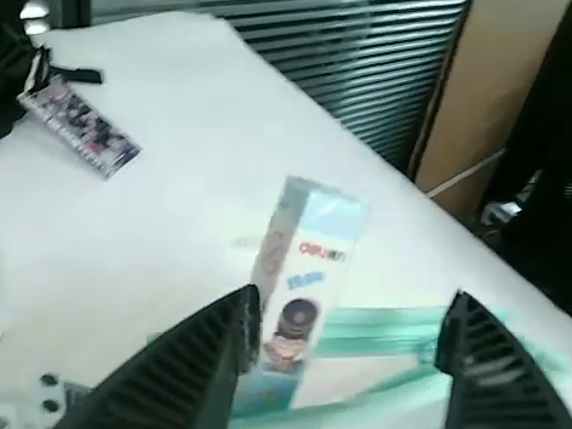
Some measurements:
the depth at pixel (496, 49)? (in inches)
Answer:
41.4in or so.
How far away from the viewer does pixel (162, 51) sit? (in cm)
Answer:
Somewhere near 63.1cm.
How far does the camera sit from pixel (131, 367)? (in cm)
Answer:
Maybe 10.1cm.
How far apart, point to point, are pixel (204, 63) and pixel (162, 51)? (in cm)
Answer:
Roughly 4.9cm in a straight line.
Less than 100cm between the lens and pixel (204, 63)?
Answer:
yes
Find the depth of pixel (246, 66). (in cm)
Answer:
64.5cm.
